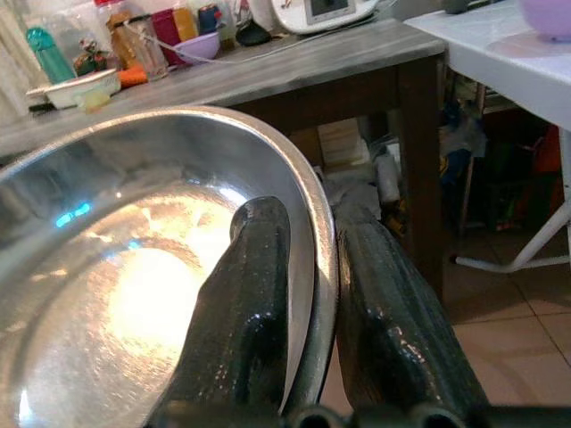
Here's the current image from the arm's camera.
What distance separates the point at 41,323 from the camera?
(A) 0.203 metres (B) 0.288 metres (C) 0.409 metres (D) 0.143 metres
(D) 0.143 metres
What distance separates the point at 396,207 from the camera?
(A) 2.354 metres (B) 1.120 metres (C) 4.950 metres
(B) 1.120 metres
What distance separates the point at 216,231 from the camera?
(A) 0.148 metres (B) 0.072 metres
(A) 0.148 metres
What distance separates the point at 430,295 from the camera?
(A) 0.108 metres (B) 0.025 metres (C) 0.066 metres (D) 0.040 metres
(C) 0.066 metres
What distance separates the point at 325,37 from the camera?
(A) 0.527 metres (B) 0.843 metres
(B) 0.843 metres
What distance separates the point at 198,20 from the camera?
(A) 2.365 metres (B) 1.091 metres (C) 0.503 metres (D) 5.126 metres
(B) 1.091 metres
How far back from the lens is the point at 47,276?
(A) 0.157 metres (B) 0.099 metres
(A) 0.157 metres
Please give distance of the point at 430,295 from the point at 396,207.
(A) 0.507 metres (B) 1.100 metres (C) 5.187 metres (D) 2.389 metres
(B) 1.100 metres
